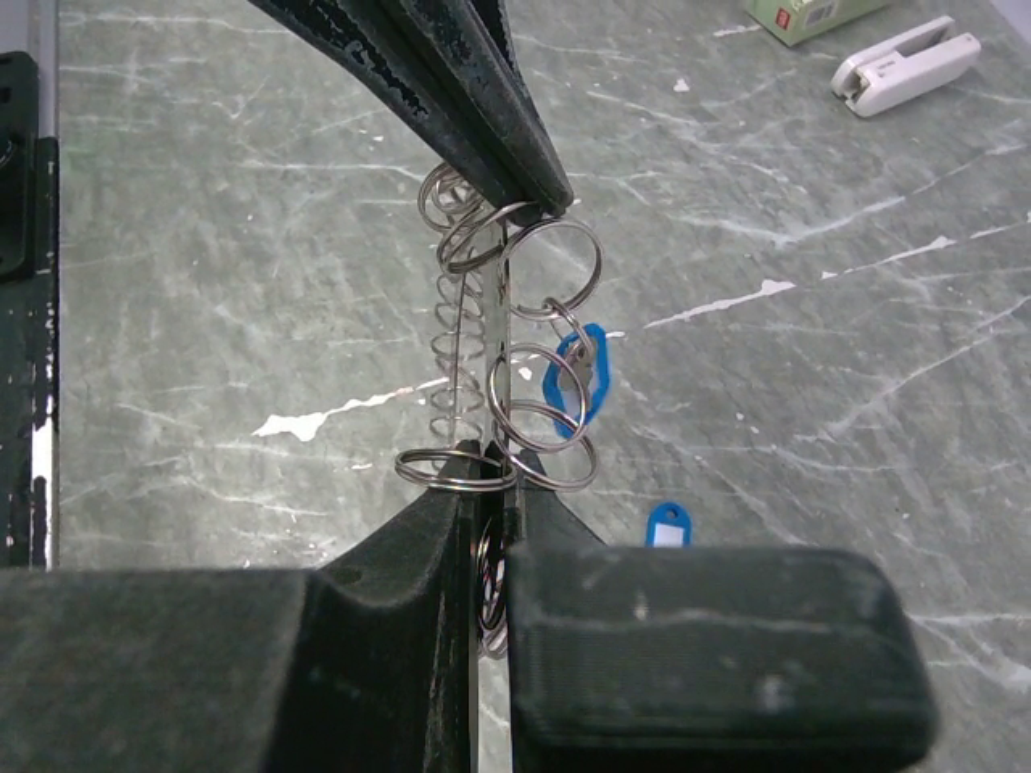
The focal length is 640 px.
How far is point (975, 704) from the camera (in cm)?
29.2
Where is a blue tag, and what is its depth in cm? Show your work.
Location: (667, 522)
Edge pixels: (648, 524), (690, 524)
Span in the image = 690 − 648 = 42 px
True span ≈ 2.2 cm
Distance = focal length × true span ÷ span in the image = 640 × 2.2 ÷ 42 = 33.5 cm
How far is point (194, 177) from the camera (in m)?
0.419
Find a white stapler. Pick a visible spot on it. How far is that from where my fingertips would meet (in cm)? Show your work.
Where the fingertips would meet: pixel (514, 453), depth ≈ 14.9 cm
White stapler: pixel (925, 57), depth ≈ 43.7 cm
Forward = object depth − fingertip depth = 43.7 − 14.9 = 28.8 cm
Right of the fingertips ≈ 28.1 cm
Down from the fingertips ≈ -24.4 cm
Distance = √(forward² + right² + down²) = √(28.8² + 28.1² + (-24.4)²) = 47.1 cm
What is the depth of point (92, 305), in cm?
37.7
